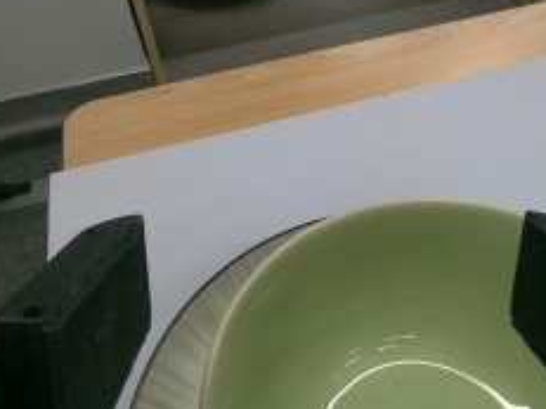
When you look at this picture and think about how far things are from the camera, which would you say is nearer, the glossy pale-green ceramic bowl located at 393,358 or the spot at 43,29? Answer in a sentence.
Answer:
In this photo, of the glossy pale-green ceramic bowl located at 393,358 and the spot at 43,29, the one closer to the camera is the glossy pale-green ceramic bowl located at 393,358.
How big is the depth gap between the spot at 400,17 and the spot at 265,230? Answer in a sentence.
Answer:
The distance from the camera to the spot at 400,17 exceeds that to the spot at 265,230 by 129.4 cm.
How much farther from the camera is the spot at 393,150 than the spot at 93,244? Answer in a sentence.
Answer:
Relative to the spot at 93,244, the spot at 393,150 is further back by 19.7 cm.
